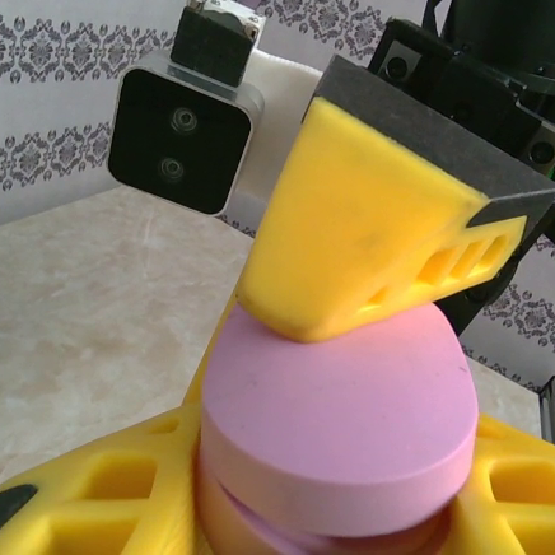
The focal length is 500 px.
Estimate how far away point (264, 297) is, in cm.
7.8
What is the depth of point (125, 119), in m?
0.154
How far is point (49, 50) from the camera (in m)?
0.557
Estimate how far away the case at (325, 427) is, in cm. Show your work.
Actual span ≈ 3.5 cm
Edge pixels: (201, 427), (476, 427)
Span in the image = 476 - 201 = 275 px
Distance from the camera = focal length · actual span / span in the image = 500 · 3.5 / 275 = 6.4 cm
